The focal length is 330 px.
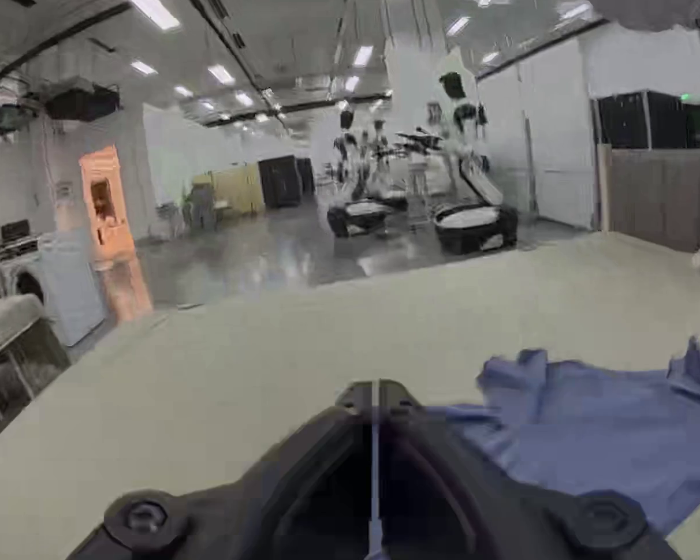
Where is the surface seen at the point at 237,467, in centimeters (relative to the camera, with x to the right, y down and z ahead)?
(-16.7, 27.8, 42.0)

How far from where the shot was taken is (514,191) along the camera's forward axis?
11.529 feet

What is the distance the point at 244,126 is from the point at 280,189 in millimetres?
1889

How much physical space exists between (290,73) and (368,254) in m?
6.969

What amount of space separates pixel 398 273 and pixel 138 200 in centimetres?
690.3

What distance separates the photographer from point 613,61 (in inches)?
172.34

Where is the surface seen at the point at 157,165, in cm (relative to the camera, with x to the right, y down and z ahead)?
(-416.8, -230.3, 597.7)

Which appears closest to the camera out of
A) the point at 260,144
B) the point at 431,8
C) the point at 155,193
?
the point at 431,8

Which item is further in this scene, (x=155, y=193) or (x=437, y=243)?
(x=155, y=193)

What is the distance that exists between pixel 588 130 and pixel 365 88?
6.907m

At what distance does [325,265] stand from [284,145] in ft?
18.686

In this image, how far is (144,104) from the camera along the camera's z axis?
533.4 cm

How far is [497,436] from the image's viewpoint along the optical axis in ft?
1.287

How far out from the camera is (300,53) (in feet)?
23.752

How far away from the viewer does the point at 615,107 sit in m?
2.878

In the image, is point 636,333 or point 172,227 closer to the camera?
point 636,333

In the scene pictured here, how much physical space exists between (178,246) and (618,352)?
632.4cm

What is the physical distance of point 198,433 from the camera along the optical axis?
19.46 inches

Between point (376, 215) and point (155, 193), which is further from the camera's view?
point (155, 193)

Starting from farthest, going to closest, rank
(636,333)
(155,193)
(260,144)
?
(260,144)
(155,193)
(636,333)

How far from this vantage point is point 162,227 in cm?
616.6

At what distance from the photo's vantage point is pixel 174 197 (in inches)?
260.30

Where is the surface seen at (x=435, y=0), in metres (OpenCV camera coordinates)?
(1.578, -5.358, 4.595)
